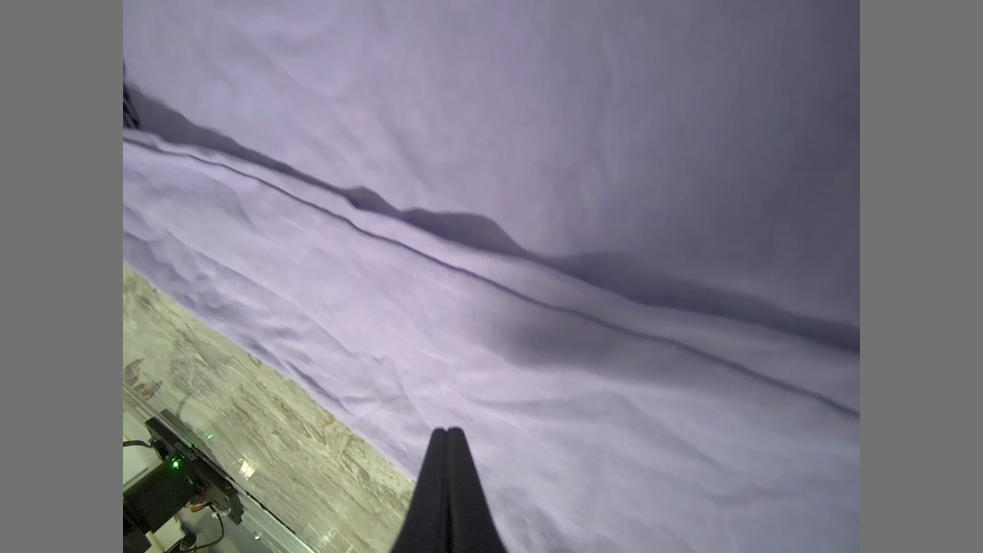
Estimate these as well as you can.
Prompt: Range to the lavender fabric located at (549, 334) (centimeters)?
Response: approximately 11.0 centimeters

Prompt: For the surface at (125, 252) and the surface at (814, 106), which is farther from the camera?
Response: the surface at (125, 252)

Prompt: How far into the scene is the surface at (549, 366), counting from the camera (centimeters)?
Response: approximately 11.5 centimeters

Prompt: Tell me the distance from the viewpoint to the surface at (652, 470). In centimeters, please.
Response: approximately 11.6 centimeters

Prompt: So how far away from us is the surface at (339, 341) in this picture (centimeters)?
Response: approximately 14.6 centimeters

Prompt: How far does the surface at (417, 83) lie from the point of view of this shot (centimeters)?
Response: approximately 9.2 centimeters

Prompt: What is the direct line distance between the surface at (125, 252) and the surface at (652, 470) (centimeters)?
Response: approximately 37.0 centimeters

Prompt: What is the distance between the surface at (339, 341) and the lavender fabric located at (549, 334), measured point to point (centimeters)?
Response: approximately 10.2 centimeters

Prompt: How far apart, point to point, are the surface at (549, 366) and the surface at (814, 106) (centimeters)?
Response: approximately 8.8 centimeters

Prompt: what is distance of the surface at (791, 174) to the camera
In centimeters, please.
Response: approximately 7.8 centimeters

